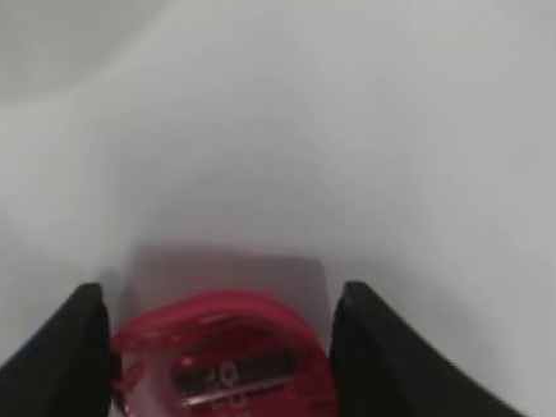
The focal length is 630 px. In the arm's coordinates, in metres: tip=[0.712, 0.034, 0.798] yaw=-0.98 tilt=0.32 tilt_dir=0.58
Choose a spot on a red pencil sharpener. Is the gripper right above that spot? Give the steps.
Red pencil sharpener: pixel (229, 388)
Going straight down, the gripper lands at: (218, 301)
Error right in the picture ~ 0.002 m
Error up in the picture ~ -0.010 m
Picture right, in the arm's axes = (cos(yaw), sin(yaw)) = (cos(-0.98), sin(-0.98)) = (0.557, -0.830)
Picture up, in the arm's axes = (-sin(yaw), cos(yaw)) = (0.830, 0.557)
Move = error right * picture right + error up * picture up = 0.002 * (0.557, -0.830) + (-0.010) * (0.830, 0.557) = (-0.007, -0.007) m
New position = tip + move = (0.712, 0.034) + (-0.007, -0.007) = (0.705, 0.027) m
Distance to move = sqrt((-0.007)**2 + (-0.007)**2) = 0.010 m
Lined up (within 0.02 m)? 0.010 < 0.02, so yes
